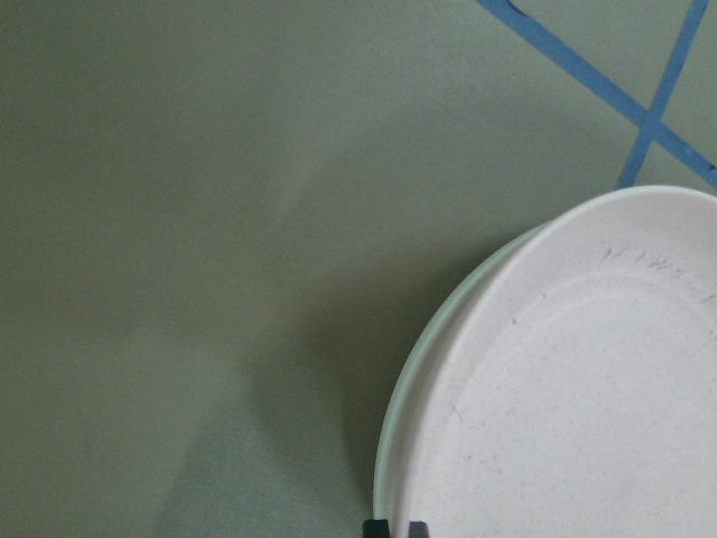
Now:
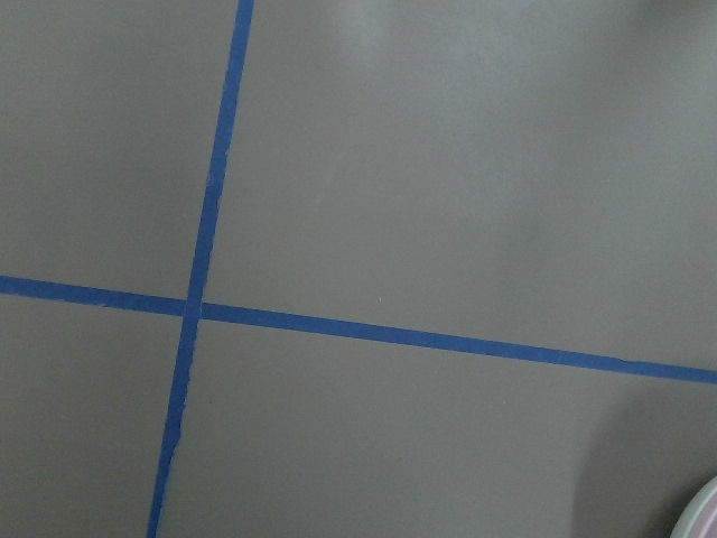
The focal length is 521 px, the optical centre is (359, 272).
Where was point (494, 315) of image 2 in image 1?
out of view
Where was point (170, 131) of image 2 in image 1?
out of view
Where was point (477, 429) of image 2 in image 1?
out of view
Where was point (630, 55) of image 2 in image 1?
out of view
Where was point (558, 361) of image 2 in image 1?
out of view
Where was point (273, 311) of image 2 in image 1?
out of view
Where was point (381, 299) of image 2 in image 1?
out of view
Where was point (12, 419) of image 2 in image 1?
out of view
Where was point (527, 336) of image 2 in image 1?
out of view
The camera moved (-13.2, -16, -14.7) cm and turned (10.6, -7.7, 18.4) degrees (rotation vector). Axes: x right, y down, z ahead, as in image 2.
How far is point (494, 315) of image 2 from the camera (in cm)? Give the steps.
Match in image 1: out of view, so can't triangulate
Depth ≈ 35.3 cm
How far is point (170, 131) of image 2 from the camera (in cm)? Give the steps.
Match in image 1: out of view, so can't triangulate
Depth ≈ 32.0 cm
